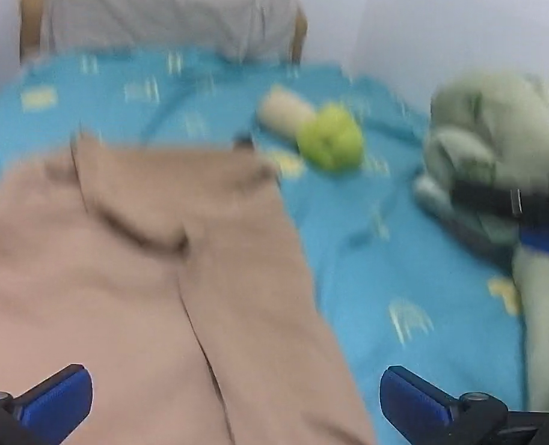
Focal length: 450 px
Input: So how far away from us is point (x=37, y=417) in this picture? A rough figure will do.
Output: Depth: 9 centimeters.
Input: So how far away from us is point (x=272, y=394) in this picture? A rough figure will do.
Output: Depth: 32 centimeters.
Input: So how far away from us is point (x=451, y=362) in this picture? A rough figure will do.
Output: Depth: 40 centimeters.
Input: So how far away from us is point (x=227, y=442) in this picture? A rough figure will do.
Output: Depth: 28 centimeters.
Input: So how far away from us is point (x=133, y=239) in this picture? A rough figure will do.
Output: Depth: 42 centimeters.
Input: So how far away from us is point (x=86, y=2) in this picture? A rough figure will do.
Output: Depth: 96 centimeters.
